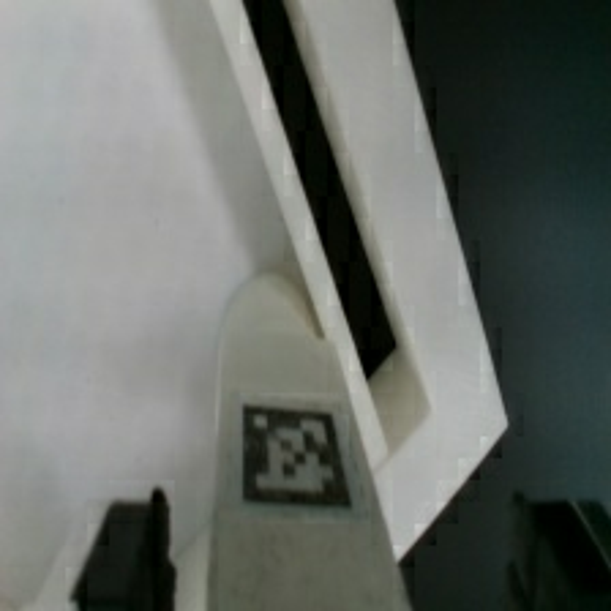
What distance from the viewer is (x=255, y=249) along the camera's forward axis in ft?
0.407

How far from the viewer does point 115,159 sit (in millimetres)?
120

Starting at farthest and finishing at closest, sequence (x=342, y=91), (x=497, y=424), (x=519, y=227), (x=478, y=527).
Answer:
(x=478, y=527), (x=519, y=227), (x=497, y=424), (x=342, y=91)

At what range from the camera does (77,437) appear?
12.9cm

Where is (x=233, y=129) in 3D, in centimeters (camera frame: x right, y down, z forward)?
(-2.2, -2.8, 12.3)

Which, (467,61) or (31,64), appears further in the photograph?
(467,61)

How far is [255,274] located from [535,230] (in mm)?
99

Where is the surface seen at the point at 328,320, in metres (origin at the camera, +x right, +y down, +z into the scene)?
(0.005, 0.003, 0.111)

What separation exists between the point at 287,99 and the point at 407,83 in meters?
0.033

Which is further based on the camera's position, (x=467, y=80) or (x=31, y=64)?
(x=467, y=80)

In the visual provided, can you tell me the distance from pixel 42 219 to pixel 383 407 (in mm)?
100

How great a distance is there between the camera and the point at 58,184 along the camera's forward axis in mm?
119

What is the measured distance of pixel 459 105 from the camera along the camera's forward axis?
13.8 cm

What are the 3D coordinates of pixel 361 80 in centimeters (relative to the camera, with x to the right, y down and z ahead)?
(1.2, -2.9, 10.2)

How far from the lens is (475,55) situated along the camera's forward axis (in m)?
0.136

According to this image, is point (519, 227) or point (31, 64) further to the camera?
point (519, 227)

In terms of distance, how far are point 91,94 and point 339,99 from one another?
2.66 inches

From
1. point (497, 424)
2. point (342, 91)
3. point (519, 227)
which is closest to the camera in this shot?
point (342, 91)

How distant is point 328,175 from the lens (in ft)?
0.402

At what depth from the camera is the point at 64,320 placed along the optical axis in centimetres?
12.4

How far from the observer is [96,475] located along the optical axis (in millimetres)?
126

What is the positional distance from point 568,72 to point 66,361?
16.6cm

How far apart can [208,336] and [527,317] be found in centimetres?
11.4
